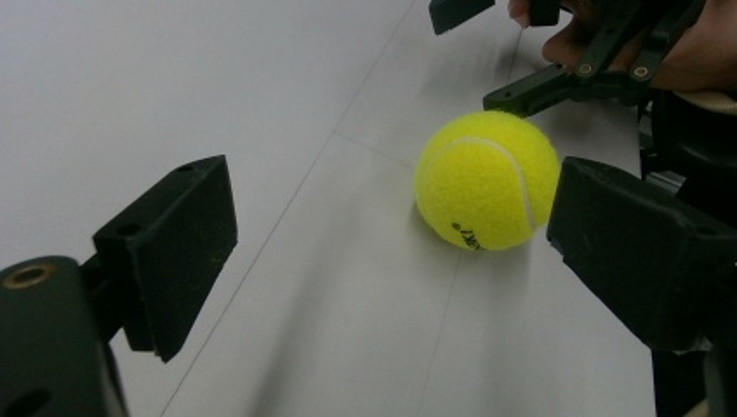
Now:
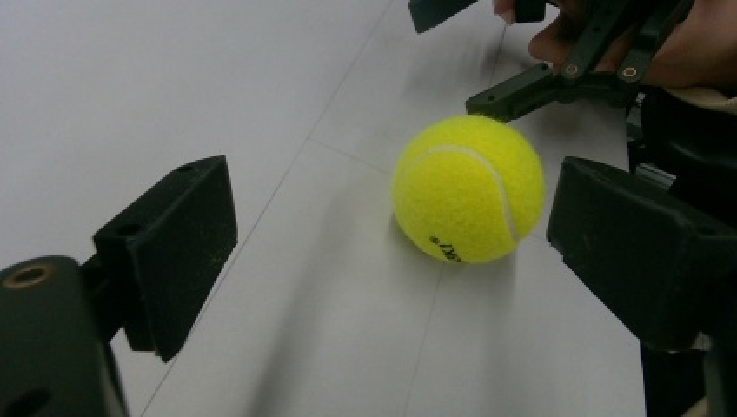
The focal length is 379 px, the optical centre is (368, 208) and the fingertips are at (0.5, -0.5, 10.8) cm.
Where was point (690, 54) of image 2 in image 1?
[700, 58]
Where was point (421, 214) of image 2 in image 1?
[444, 201]
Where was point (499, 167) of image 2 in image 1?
[519, 158]
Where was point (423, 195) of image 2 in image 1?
[446, 183]
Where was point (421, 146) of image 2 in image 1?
[445, 138]
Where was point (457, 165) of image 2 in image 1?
[480, 155]
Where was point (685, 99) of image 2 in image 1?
[694, 103]
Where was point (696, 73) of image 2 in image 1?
[705, 77]
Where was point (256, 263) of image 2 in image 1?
[280, 254]
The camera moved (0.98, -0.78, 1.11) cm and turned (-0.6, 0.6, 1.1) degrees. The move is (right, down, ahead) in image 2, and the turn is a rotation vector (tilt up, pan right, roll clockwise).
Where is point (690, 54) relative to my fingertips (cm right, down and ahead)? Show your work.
In image 1: (700, 58)
Lens distortion: small
Without the rotation = (700, 58) rotated by (0.6, -0.6, -1.1) degrees = (691, 48)
Shift in y = 48 - 54 = -6 px, too small to triangulate
Depth by eye ≈ 22.8 cm
Right of the camera ≈ 19.6 cm
Down from the camera ≈ -9.4 cm
Offset = (right, down, depth) - fingertips = (19.6, -9.4, 22.8) - (0.5, -0.5, 10.8) = (19.1, -8.9, 12.0) cm
Between the fingers? no
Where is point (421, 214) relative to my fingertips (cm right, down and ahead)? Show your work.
In image 1: (444, 201)
Lens distortion: small
Without the rotation = (444, 201) rotated by (0.6, -0.6, -1.1) degrees = (440, 196)
Shift in x = 440 - 421 = 19 px
Pixels from centre = 440 - 368 = 72 px
Depth = (focal length · move right - pixels from centre · move ahead) / shift = (379 · 0.98 - 72 · 1.11) / 19 = (371.42 - 79.92) / 19 = 291.5 / 19 = 15.3 cm
Right of the camera = (x - centre x) · depth / focal length = (421 - 368) · 15.3 / 379 = 2.1 cm
Down from the camera = (y - centre y) · depth / focal length = (214 - 208) · 15.3 / 379 = 0.2 cm
Offset = (right, down, depth) - fingertips = (2.1, 0.2, 15.3) - (0.5, -0.5, 10.8) = (1.6, 0.7, 4.5) cm
Between the fingers? no
